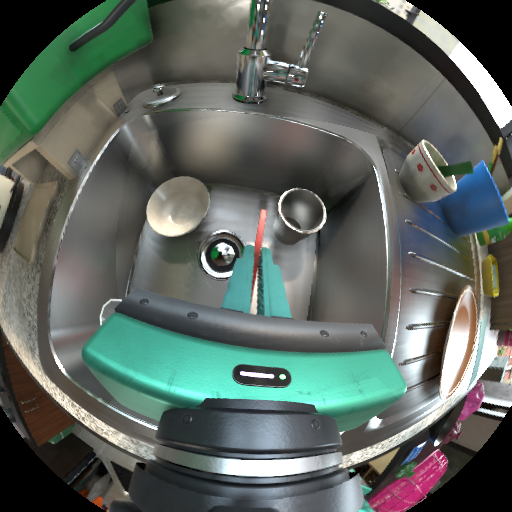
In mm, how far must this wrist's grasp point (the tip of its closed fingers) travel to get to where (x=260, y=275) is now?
53

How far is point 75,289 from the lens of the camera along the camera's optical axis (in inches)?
5.94

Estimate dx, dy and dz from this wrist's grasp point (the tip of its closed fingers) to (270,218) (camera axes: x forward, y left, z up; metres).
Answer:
(0.126, -0.027, 0.071)

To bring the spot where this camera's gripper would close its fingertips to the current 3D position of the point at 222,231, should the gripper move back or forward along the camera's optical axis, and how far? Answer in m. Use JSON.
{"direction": "forward", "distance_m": 0.110}

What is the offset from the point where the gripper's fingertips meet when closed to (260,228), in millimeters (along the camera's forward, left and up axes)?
(10, -5, 34)

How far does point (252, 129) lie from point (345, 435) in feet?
1.310

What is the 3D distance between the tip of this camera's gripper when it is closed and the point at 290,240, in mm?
105

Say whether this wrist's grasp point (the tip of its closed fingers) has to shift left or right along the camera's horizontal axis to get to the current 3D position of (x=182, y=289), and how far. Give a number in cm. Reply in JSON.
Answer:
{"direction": "left", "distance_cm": 12.9}

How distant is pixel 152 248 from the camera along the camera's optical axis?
300 millimetres

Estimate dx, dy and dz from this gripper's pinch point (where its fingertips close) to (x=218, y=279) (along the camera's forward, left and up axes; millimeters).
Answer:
(91, 65, -40)

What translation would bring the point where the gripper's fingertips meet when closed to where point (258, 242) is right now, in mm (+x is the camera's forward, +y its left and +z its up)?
(6, -3, 16)

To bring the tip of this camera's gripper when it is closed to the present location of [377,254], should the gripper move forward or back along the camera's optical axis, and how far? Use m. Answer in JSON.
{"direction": "back", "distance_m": 0.038}

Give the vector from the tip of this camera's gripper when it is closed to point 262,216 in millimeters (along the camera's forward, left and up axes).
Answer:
(13, -8, 50)

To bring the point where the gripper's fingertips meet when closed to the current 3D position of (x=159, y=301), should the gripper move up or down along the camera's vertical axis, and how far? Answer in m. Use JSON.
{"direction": "down", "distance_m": 0.021}

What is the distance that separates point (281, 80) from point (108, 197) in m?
0.292

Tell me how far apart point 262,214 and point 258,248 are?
45 mm

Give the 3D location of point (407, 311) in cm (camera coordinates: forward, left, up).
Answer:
(14.8, -17.6, -6.4)

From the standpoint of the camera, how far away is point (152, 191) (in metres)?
0.309

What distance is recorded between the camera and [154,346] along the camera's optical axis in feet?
0.158
